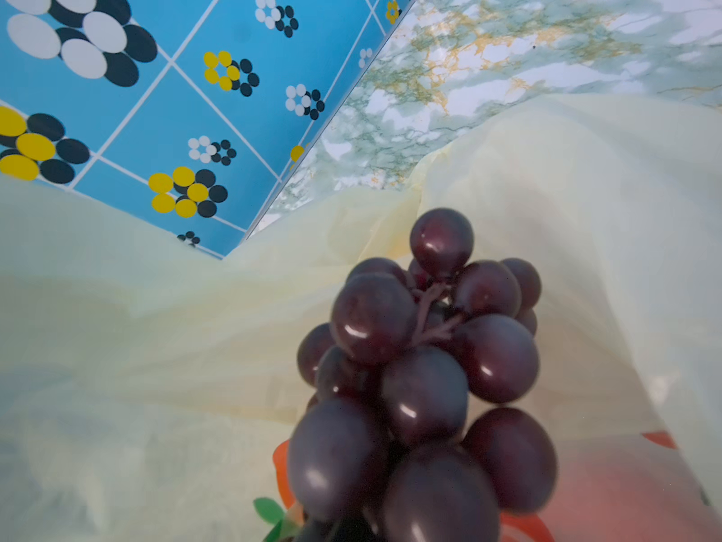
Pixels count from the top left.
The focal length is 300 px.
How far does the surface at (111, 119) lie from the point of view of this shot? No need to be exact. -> Estimated at 42 cm.
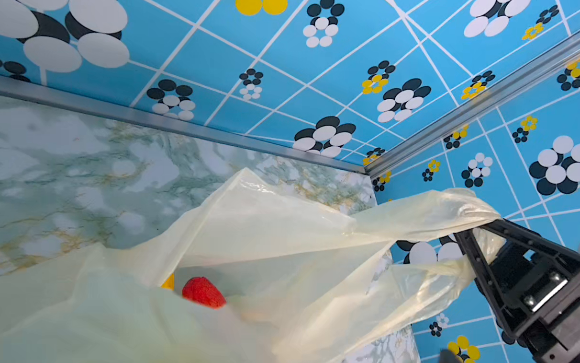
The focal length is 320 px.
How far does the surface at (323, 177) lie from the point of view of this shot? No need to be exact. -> Estimated at 76 cm.
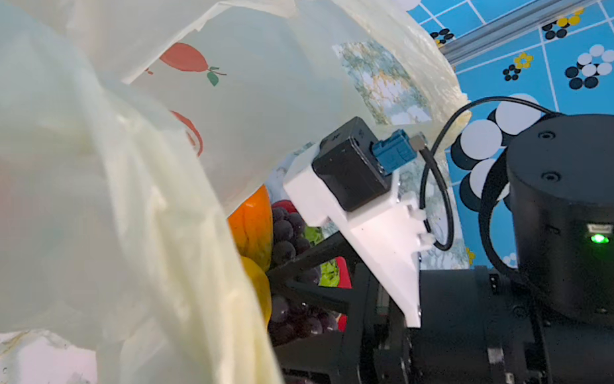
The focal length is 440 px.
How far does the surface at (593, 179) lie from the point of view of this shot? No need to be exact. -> Estimated at 18 cm.
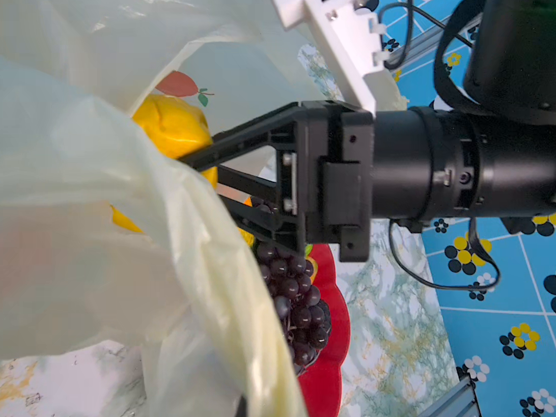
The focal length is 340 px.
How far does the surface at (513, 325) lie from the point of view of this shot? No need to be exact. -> Estimated at 74 cm.
